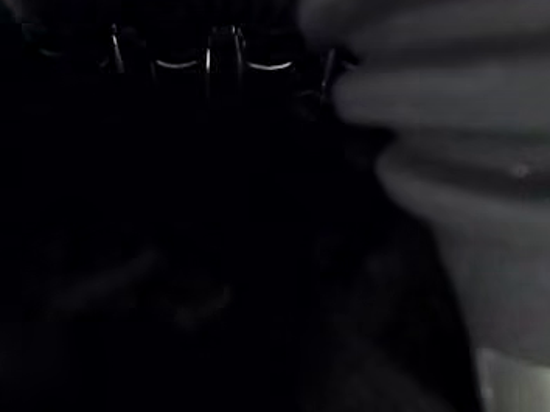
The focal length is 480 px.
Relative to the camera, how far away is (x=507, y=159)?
0.208ft

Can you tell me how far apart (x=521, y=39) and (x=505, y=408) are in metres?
0.055

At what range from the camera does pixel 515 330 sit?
7.1 cm

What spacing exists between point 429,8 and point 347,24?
1.1 cm

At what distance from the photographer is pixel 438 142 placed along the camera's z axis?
6.8cm

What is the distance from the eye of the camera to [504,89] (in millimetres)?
57

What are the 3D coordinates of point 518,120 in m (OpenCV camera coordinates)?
(0.027, -0.010, 0.058)

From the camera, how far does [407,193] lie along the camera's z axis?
0.233 feet

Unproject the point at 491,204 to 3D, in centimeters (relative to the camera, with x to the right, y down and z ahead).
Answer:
(2.6, 0.0, 6.3)

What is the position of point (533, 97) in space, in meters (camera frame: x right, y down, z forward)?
(0.028, -0.012, 0.056)

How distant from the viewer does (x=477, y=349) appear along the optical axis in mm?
78

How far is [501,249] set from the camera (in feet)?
0.212

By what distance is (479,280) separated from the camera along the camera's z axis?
70 mm

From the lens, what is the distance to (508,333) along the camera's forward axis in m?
0.072

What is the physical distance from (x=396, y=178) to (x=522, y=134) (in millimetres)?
17
